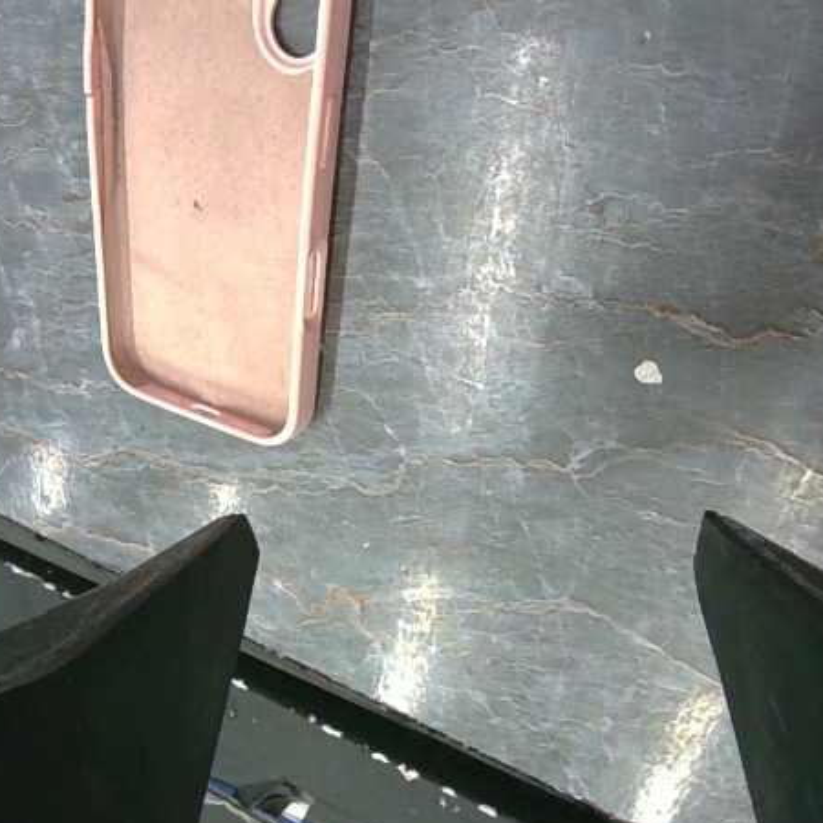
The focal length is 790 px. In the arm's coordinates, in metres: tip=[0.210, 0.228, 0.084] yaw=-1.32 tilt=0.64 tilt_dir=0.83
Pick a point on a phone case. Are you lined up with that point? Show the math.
Phone case: at (214, 110)
Going straight down, the gripper lands at: (579, 413)
Gap right in the image ≈ -0.105 m
Gap up in the image ≈ 0.079 m
Image right, in the arm's axes = (cos(yaw), sin(yaw)) = (cos(-1.32), sin(-1.32)) = (0.248, -0.969)
Image up, in the arm's axes = (-sin(yaw), cos(yaw)) = (0.969, 0.248)
Move = gap right × image right + gap up × image up = -0.105 × (0.248, -0.969) + 0.079 × (0.969, 0.248) = (0.051, 0.121) m
New position = tip + move = (0.210, 0.228) + (0.051, 0.121) = (0.261, 0.349) m
Length of the move = √(0.051² + 0.121²) = 0.131 m
Lined up (within 0.02 m)? 0.131 ≥ 0.02, so no
